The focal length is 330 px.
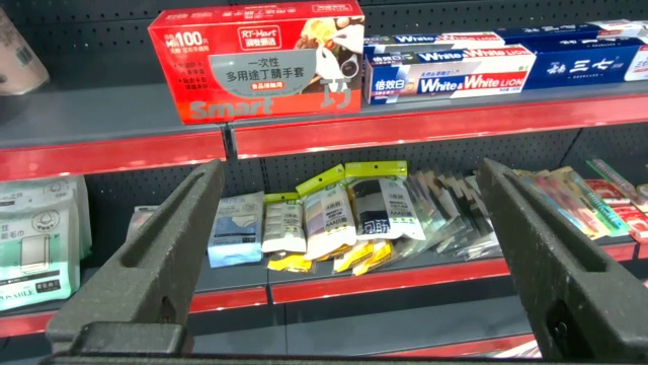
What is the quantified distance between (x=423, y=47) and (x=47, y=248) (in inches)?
32.89

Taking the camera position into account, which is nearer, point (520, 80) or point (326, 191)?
point (520, 80)

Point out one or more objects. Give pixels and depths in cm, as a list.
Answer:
- small packets (344, 207): 75.1 cm

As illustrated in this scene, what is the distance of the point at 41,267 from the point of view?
70.8 cm

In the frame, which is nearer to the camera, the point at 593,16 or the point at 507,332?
the point at 593,16

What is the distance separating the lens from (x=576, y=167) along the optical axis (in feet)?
3.061

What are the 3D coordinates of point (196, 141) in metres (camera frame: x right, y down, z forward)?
(-0.155, -0.051, 0.424)

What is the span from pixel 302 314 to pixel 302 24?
0.873m

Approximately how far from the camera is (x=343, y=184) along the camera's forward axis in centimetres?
80.7

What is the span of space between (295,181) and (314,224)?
0.151 m

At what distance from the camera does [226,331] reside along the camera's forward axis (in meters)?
0.995

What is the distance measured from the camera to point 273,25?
1.178 ft

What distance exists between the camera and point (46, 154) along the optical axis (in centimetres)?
41.6

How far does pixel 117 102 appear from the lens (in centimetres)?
47.9

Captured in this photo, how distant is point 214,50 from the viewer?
371mm

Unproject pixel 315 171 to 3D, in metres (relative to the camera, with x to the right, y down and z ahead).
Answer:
(-0.010, -0.025, 0.853)

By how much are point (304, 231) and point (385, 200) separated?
200 millimetres

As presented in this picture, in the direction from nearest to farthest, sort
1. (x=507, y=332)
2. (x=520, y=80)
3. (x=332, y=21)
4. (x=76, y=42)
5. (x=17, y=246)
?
(x=332, y=21), (x=520, y=80), (x=76, y=42), (x=17, y=246), (x=507, y=332)
